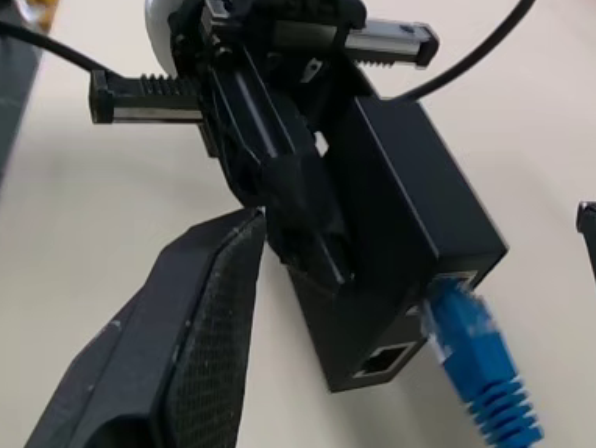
Q1. is the camera less than 0.3 metres away from the spot at (362, 152)
Reply YES or NO.
A1. YES

Q2. depth check: the spot at (250, 238) beyond the spot at (379, 420)? Reply YES or NO.
A2. NO

Q3. What distance separates the spot at (149, 306) from the camera in meters? Just the number.
A3. 0.07

Q4. What is the depth value of the spot at (195, 102) in meters? Just the number.
A4. 0.19

Q5. Let me check the distance from the spot at (417, 330) to the spot at (250, 238). [meters] Just the number.
A5. 0.07

Q6. I'd like to know the distance between the spot at (195, 102) and the spot at (220, 35). [meters] Just the number.
A6. 0.03

